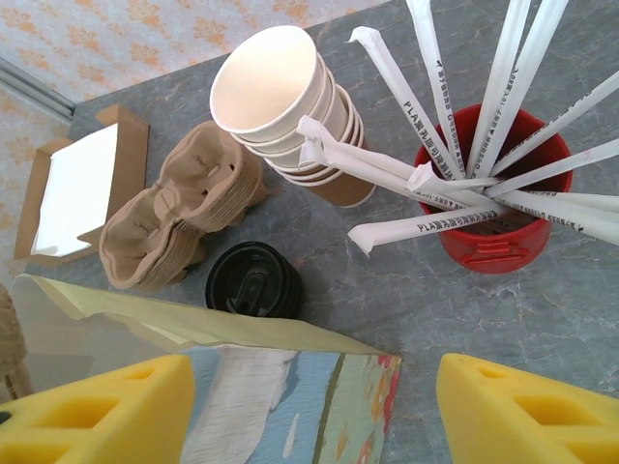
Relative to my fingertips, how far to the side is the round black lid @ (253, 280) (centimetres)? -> Close to 6.1 cm to the left.
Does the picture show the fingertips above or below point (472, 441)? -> In the picture, the fingertips are above point (472, 441).
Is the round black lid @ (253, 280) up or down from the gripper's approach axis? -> The gripper should go down.
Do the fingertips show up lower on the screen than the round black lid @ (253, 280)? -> Yes.
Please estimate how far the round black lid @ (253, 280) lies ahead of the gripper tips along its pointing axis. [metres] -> About 0.254 m, forward only.
